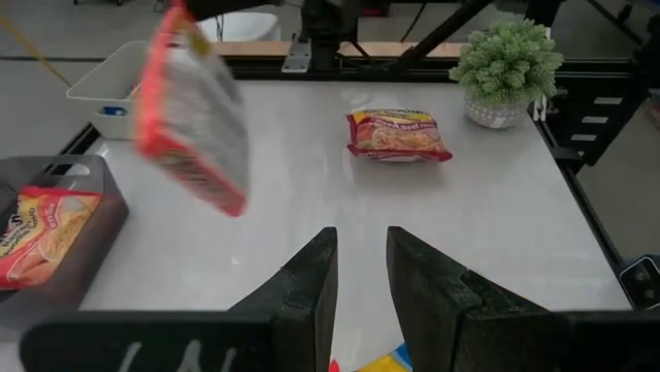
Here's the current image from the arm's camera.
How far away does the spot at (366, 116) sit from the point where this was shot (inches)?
19.0
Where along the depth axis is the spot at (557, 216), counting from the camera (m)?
0.404
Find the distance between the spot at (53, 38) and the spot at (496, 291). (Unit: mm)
3786
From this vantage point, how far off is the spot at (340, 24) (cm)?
56.1
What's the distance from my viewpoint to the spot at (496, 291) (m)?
0.065
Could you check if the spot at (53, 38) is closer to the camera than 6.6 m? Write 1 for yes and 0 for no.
1
